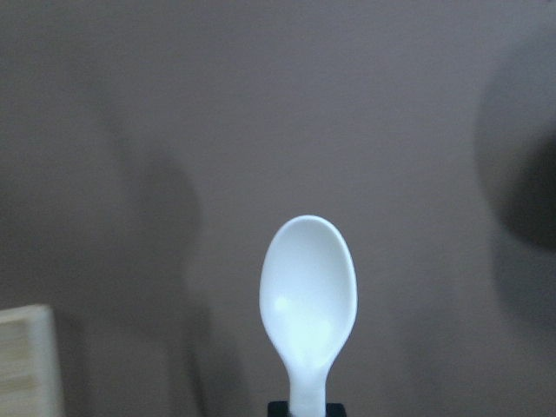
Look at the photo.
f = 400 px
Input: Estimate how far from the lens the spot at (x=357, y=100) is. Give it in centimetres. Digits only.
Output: 22.3
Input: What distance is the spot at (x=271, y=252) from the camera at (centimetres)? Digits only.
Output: 14.5
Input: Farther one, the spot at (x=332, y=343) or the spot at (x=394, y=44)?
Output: spot at (x=394, y=44)
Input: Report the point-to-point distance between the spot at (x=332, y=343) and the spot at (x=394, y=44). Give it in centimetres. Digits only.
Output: 16.8
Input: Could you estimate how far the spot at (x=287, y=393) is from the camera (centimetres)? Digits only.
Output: 22.7
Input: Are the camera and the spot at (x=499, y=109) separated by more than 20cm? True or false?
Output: True
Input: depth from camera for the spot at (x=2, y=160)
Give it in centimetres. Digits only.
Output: 19.2
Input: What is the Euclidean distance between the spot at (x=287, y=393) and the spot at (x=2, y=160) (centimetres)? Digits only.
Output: 19.1
